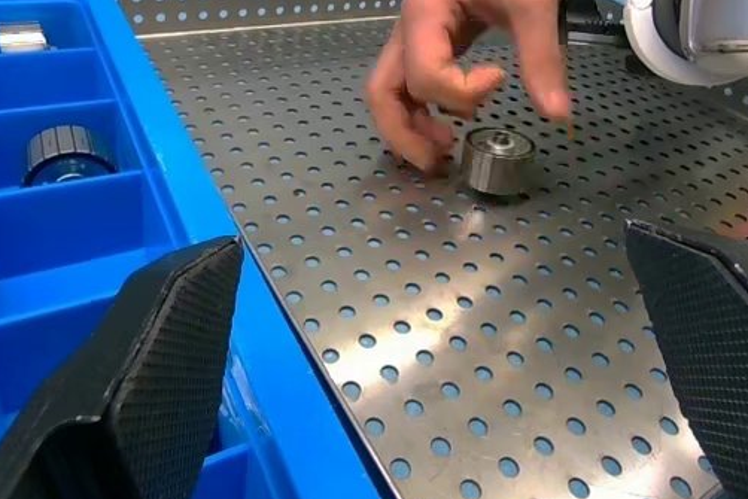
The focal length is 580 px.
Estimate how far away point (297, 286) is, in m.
0.257
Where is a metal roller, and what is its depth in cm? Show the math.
Location: (498, 155)
Opposite edges: (462, 156), (532, 167)
Apparent span = √((532 - 462)² + (167 - 156)²) = 71 px
Physical span ≈ 4.0 cm
Distance from the camera = focal length · physical span / apparent span = 580 · 4.0 / 71 = 32.7 cm
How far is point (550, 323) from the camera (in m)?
0.259
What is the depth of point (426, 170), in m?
0.342
